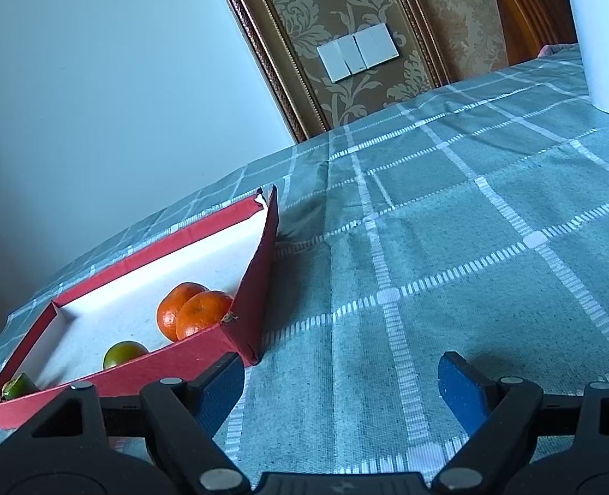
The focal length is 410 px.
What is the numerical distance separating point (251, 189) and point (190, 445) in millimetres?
499

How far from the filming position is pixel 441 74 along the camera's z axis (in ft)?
2.890

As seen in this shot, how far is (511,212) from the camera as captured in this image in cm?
23.4

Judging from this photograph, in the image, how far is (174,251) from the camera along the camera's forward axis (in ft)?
1.314

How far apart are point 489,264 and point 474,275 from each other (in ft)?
0.037

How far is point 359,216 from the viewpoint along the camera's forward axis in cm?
32.4

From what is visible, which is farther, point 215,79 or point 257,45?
point 215,79

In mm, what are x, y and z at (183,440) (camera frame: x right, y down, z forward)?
(-23, 35, 67)

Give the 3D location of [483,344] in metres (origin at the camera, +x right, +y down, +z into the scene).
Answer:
(0.078, 0.042, 0.162)

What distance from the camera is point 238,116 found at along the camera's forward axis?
2.964 ft

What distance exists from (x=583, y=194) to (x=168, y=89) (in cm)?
86.8

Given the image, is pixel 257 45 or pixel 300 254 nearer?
pixel 300 254

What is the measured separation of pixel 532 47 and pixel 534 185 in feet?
2.730

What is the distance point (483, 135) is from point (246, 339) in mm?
296

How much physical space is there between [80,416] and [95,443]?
21 mm

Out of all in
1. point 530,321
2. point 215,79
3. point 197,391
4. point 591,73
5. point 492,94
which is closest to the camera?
point 197,391

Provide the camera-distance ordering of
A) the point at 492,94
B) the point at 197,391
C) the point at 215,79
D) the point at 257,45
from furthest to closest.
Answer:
the point at 215,79
the point at 257,45
the point at 492,94
the point at 197,391

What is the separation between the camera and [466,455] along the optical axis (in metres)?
0.059

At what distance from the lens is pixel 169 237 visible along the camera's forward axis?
15.67 inches

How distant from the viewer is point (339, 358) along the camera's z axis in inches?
7.79

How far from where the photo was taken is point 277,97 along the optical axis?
0.823 meters

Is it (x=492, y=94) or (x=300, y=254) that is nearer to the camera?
(x=300, y=254)

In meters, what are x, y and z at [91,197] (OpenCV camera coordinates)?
(-0.523, -0.125, 0.898)
